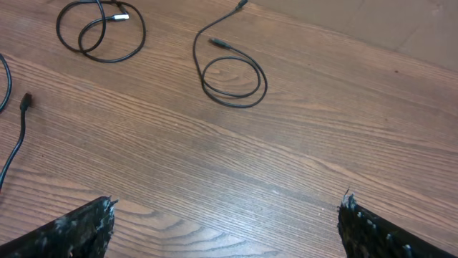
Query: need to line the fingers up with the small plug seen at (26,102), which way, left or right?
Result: Left.
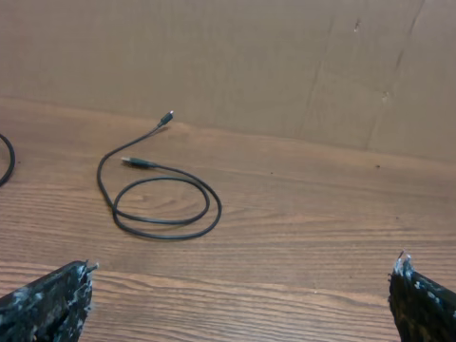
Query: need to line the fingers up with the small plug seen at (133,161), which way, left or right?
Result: Left.
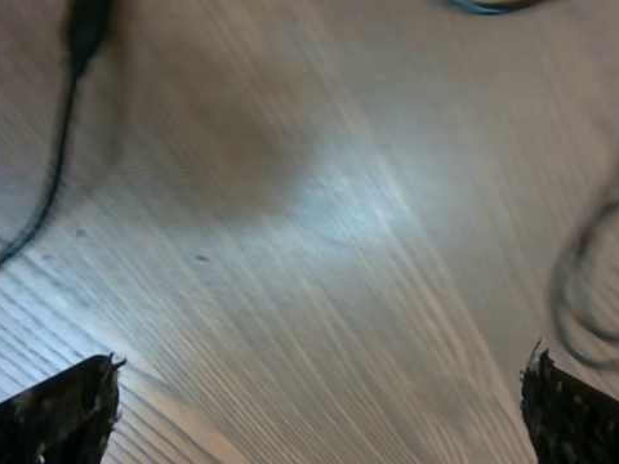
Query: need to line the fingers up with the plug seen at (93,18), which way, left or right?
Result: Left.
